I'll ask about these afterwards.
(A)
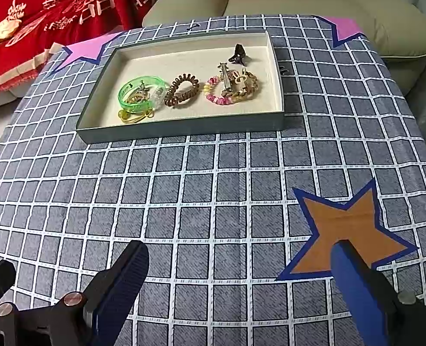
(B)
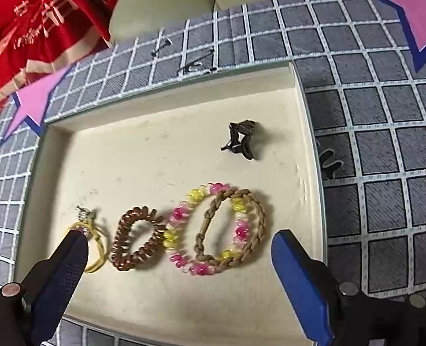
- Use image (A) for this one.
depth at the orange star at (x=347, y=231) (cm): 26
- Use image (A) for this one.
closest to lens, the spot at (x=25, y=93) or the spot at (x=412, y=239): spot at (x=412, y=239)
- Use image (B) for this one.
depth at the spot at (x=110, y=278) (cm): 22
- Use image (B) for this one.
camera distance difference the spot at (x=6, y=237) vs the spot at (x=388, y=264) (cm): 14
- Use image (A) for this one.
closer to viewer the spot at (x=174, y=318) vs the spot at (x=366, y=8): spot at (x=174, y=318)
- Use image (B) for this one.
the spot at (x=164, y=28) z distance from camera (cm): 33
